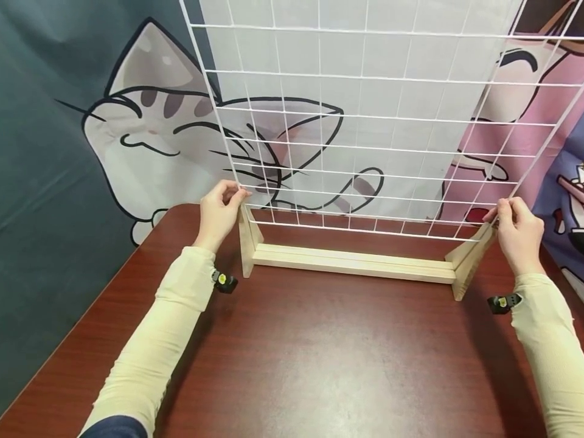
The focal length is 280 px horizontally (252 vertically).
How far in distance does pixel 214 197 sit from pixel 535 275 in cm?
51.0

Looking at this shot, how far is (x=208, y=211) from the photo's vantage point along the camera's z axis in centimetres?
48.0

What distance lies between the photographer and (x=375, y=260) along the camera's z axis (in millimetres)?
612

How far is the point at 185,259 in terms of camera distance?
1.469 ft

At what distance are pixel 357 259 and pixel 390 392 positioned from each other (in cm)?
27.6

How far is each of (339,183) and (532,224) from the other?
0.42m

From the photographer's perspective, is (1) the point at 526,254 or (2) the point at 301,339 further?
(2) the point at 301,339

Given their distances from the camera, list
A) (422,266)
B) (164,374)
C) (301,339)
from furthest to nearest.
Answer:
(422,266)
(301,339)
(164,374)

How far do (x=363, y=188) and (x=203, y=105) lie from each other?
0.41 metres

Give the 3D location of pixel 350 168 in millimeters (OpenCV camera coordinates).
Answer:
(137, -131, 650)

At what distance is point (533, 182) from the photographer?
0.59 metres

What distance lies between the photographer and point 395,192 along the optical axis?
67.7 cm

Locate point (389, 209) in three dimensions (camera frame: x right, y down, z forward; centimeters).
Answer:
(25.5, -2.6, 71.6)

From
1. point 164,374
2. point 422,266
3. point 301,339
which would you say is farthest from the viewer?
point 422,266

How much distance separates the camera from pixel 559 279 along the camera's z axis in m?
0.58

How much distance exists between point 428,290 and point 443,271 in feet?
0.18

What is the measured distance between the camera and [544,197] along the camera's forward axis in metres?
0.59

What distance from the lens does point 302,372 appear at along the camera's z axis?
47.3 centimetres

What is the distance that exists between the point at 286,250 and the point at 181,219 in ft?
1.13

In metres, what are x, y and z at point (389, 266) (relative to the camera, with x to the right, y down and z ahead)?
(0.215, 0.117, 0.603)

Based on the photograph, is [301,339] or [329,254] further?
[329,254]

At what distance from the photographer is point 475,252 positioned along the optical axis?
0.50 m

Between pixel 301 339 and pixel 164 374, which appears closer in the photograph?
pixel 164 374
